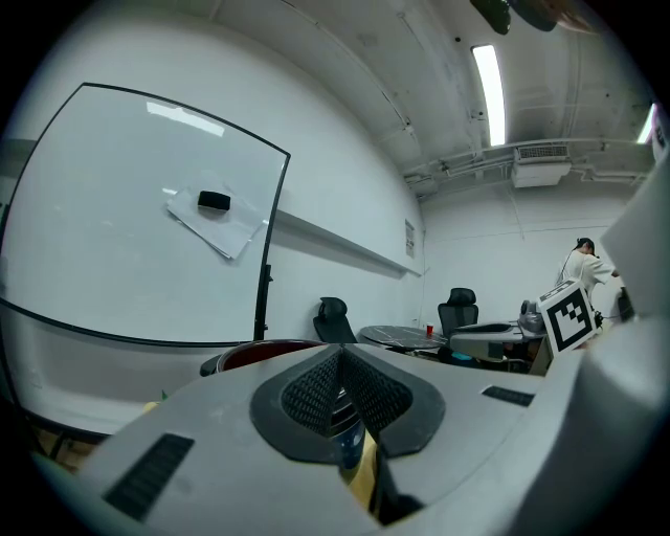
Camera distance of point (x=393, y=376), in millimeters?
62

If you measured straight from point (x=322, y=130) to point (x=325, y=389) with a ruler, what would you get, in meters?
1.556

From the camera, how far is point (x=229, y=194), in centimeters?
48.8

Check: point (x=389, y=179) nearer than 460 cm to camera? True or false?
True.

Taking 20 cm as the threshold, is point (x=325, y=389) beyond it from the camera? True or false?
False.

